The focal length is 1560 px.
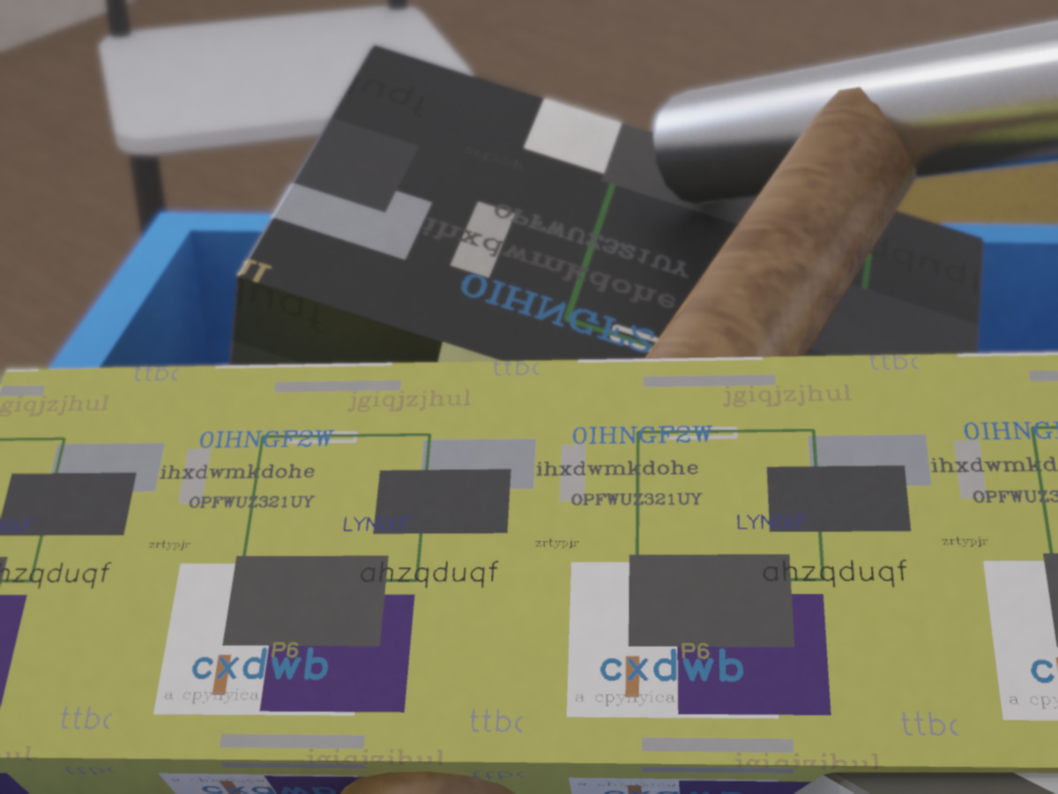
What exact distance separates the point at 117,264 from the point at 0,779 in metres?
2.398

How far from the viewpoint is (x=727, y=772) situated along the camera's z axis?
23.6cm

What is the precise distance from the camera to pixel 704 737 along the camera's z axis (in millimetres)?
236

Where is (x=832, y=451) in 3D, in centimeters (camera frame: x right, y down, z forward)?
(5.1, 0.9, 26.0)

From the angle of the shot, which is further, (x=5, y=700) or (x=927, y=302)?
(x=927, y=302)

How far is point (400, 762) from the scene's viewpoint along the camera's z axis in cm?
23.9

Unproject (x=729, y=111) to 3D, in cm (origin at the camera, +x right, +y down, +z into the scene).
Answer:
(4.5, -6.4, 34.8)

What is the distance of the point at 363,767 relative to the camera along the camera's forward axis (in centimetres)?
24.1

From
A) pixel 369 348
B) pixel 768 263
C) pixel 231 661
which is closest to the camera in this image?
pixel 231 661

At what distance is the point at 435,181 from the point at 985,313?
18.3 centimetres

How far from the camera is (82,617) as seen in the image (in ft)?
0.842

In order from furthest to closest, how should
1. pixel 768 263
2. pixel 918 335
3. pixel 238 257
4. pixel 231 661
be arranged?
1. pixel 238 257
2. pixel 918 335
3. pixel 768 263
4. pixel 231 661

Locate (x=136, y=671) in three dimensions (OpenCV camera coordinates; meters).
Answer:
(-0.063, 0.044, 0.251)

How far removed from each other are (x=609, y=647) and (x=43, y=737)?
3.55 inches

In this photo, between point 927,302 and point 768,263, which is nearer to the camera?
point 768,263

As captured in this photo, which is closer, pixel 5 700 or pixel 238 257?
pixel 5 700

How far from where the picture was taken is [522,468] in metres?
0.264

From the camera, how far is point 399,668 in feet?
0.809

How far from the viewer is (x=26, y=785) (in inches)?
10.09

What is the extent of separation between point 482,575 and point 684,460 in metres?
0.039

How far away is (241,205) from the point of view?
2.766 meters

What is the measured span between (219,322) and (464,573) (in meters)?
0.244

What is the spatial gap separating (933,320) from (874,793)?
16.3 cm
